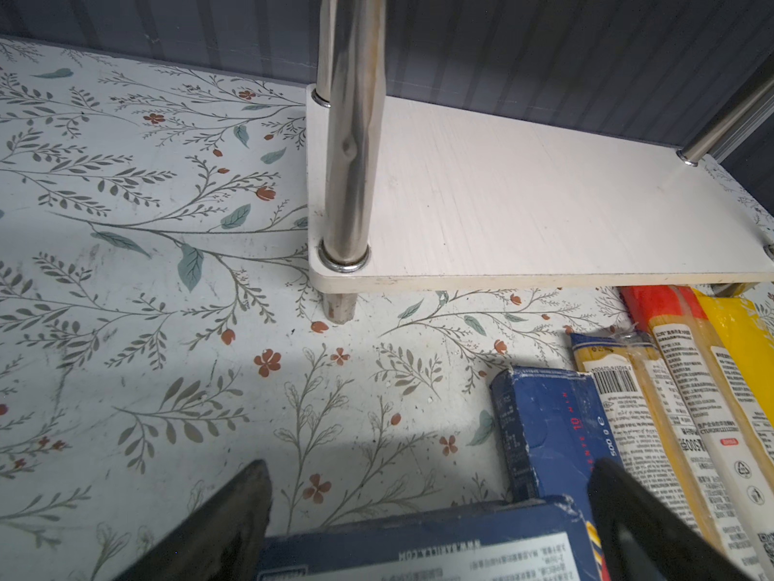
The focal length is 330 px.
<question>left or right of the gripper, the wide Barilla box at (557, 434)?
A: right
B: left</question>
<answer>A</answer>
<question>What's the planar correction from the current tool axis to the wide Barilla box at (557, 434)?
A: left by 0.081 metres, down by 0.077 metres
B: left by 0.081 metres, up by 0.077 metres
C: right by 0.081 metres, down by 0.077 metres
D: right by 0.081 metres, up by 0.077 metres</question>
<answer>C</answer>
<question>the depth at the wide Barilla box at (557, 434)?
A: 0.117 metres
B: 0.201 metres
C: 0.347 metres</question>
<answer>B</answer>
